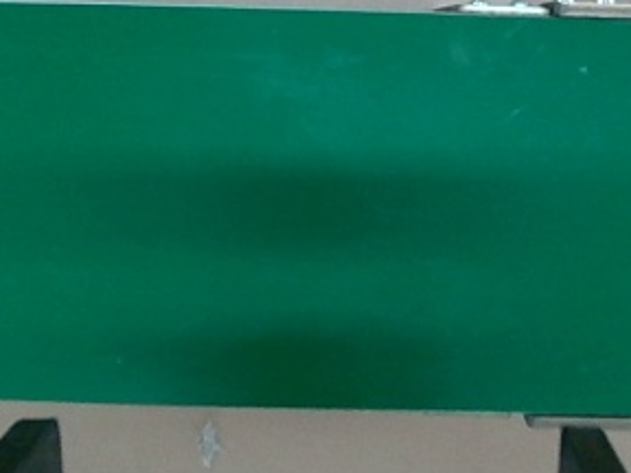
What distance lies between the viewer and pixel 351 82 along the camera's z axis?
0.972 ft

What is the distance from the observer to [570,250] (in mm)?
309

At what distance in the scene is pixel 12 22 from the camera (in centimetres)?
29.8

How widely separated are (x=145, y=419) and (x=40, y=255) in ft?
0.406

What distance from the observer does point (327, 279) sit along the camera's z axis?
31.5cm

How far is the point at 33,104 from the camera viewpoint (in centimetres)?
30.5

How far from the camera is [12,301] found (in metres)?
0.324

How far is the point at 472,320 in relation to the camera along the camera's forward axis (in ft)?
1.040

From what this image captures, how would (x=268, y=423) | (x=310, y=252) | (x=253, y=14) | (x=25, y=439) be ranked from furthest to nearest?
1. (x=268, y=423)
2. (x=310, y=252)
3. (x=253, y=14)
4. (x=25, y=439)

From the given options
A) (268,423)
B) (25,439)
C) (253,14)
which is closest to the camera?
(25,439)

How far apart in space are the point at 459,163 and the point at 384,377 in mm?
85

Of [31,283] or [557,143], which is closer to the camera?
[557,143]

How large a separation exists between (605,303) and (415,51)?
118 mm

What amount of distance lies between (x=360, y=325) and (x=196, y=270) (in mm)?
64

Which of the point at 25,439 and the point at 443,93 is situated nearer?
the point at 25,439

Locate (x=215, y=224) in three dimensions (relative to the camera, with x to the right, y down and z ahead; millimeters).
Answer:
(-36, -5, 312)

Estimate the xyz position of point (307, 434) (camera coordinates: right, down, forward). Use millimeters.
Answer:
(-3, 91, 410)

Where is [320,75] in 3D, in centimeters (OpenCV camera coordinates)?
(0.2, -5.7, 29.6)

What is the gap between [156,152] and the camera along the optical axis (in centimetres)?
30.7

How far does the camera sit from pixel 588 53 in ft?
0.951

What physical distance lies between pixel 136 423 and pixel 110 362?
0.096m

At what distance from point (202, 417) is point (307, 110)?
0.176m

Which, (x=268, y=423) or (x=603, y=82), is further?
(x=268, y=423)
